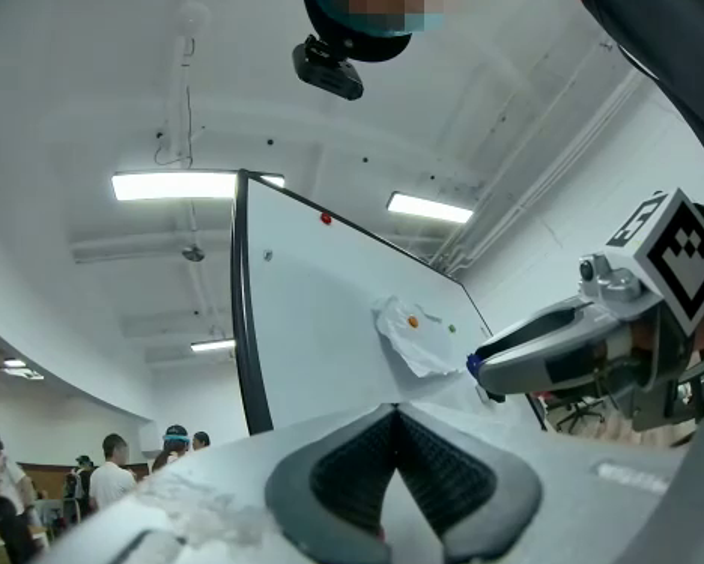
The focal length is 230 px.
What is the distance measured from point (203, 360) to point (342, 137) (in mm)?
4853

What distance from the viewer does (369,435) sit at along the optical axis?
0.261 ft

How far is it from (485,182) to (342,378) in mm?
4055

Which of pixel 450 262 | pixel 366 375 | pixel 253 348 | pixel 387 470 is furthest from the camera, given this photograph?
pixel 450 262

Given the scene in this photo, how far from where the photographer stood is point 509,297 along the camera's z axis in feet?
10.731

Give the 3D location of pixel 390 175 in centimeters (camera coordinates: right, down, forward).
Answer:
(48.2, -143.0, 284.3)

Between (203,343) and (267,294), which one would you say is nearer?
(267,294)

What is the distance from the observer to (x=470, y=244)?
12.653 feet

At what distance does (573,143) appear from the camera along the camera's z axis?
218.2 cm

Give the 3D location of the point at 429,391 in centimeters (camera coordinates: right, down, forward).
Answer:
(14.0, 20.7, 38.2)

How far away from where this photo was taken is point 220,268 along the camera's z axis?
3.230 m

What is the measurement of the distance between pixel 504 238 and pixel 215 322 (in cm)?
559.6

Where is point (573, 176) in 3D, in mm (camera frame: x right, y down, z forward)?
(3326, -1685, 2334)

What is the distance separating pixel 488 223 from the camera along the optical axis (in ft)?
11.747

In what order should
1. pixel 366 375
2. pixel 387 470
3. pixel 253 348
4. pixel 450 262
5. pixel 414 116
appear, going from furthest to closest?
pixel 450 262, pixel 414 116, pixel 366 375, pixel 253 348, pixel 387 470

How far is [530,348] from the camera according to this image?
12.0cm

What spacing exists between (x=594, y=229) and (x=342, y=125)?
140.78 inches

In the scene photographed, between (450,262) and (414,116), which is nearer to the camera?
(414,116)

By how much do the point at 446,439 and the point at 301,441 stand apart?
0.164ft

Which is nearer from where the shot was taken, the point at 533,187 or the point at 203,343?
the point at 533,187

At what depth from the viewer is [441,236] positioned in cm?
387.1

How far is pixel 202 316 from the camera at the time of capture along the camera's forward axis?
3910mm

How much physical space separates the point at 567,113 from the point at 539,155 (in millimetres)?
827
